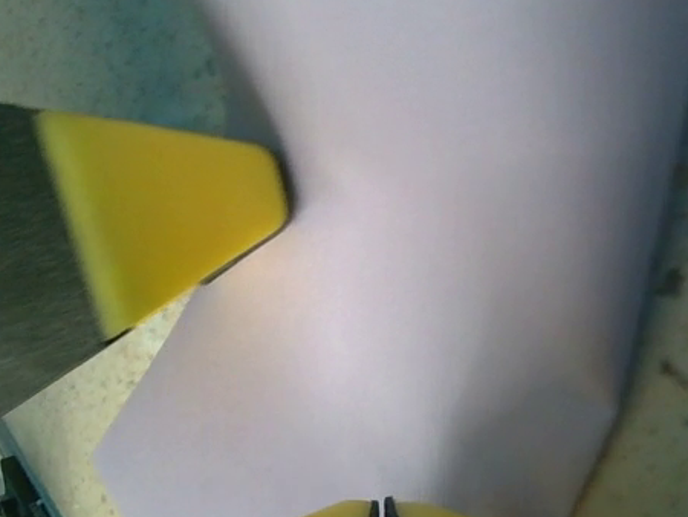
In terms of distance to the camera, which is greater: point (262,49) or the sheet at pixel (464,240)?
point (262,49)
Depth reading at point (49,344)? Report lengths in centimetres. Digits only.
9.3
From the viewpoint of this shot, is point (667,51) under 10 centimetres away? True or false?
true
distance from point (349,129) to the sheet at pixel (464,240)? Report lengths in centimetres. Digits only.
2.9
What's nearer the camera in this picture, point (12,152) or point (650,207)?
point (650,207)
Looking at this photo, what's the depth of point (491,217)? Report lengths in centimetres. Digits only.
8.1
Give me the depth of point (349,129). Report lengths in centimetres. Digits only.
10.1
